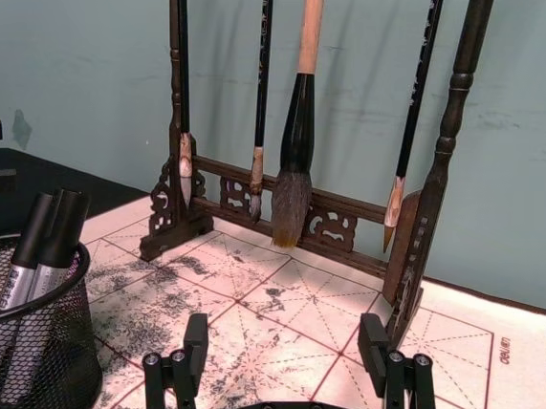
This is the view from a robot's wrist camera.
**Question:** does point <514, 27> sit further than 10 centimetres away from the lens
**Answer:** yes

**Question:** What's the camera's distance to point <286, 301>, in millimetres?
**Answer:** 340 millimetres

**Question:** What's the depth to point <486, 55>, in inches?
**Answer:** 12.5 inches

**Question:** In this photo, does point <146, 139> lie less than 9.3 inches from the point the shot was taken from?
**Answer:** no

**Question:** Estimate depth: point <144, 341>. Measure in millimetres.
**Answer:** 283 millimetres

